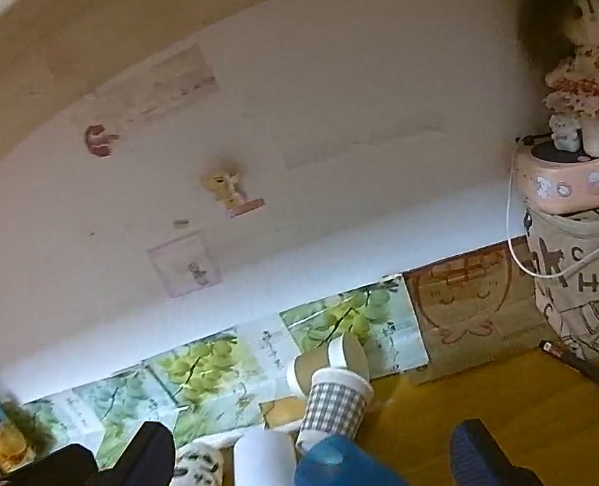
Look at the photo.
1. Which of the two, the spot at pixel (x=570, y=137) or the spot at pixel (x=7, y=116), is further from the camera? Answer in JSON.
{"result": "spot at pixel (x=7, y=116)"}
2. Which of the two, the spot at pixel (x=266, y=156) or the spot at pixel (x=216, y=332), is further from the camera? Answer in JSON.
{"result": "spot at pixel (x=216, y=332)"}
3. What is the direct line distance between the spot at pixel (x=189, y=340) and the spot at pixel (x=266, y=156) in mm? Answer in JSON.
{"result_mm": 259}
